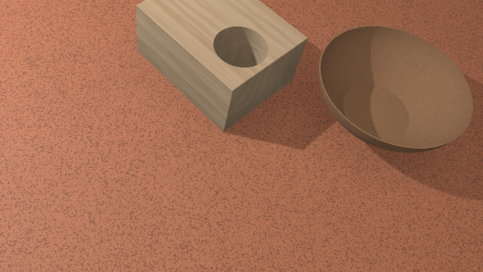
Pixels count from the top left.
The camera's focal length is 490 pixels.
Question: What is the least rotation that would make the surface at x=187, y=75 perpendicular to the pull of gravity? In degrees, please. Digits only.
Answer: 90

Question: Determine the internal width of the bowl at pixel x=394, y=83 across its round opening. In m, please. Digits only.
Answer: 0.13

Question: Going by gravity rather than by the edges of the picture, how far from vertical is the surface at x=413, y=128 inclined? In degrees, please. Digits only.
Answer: 53

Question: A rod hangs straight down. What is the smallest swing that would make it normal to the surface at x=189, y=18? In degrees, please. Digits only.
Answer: 0

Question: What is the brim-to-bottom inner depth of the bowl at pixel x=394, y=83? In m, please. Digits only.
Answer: 0.04

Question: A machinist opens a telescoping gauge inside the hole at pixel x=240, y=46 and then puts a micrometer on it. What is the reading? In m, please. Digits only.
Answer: 0.05

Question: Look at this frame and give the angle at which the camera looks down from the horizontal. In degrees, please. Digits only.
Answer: 56

